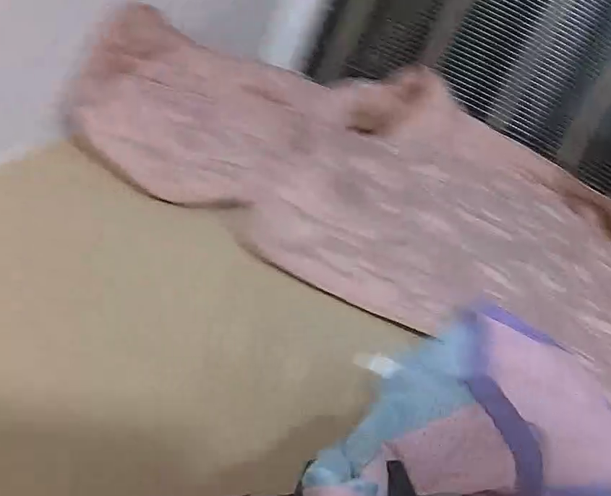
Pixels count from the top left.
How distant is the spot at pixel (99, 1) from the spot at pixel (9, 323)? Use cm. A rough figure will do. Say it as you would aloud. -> Twenty-nine centimetres
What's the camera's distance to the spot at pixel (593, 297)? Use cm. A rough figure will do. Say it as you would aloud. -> Forty-seven centimetres
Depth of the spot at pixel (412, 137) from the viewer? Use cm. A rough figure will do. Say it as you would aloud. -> Seventy centimetres
